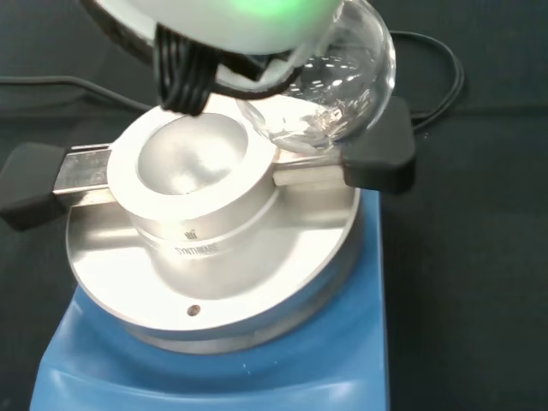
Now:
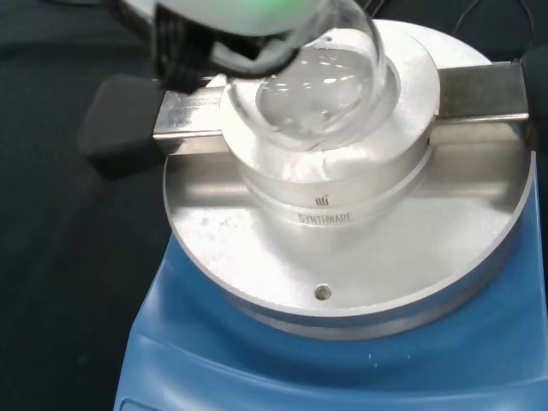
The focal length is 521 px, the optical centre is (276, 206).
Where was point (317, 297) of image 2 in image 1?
[189, 314]
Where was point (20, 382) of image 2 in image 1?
out of view
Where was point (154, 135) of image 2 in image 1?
[54, 191]
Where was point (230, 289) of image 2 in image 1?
[119, 315]
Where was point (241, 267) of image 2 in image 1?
[129, 296]
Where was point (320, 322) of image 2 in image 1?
[194, 335]
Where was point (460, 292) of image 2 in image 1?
[307, 301]
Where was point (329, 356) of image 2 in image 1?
[210, 368]
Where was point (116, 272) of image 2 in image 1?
[38, 322]
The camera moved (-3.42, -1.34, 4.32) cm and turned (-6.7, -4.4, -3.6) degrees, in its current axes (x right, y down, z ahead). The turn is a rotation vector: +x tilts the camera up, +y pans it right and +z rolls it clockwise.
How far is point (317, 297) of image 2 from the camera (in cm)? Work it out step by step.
Match in image 1: (189, 314)
Lens distortion: small
Corrected for the turn = (189, 314) rotated by (6.7, 4.4, 3.6) degrees = (226, 247)
Parallax in x = 226 - 317 = -91 px
Pixels from centre = 226 - 276 = -50 px
Depth = (focal length × move right - pixels from centre × move ahead) / parallax = (521 × (-3.42) - (-50) × 4.32) / (-91) = (-1781.82 - (-216)) / (-91) = -1565.82 / (-91) = 17.2 cm
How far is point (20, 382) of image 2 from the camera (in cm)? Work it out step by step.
Match in image 1: out of view, so can't triangulate
Depth by eye ≈ 28.0 cm
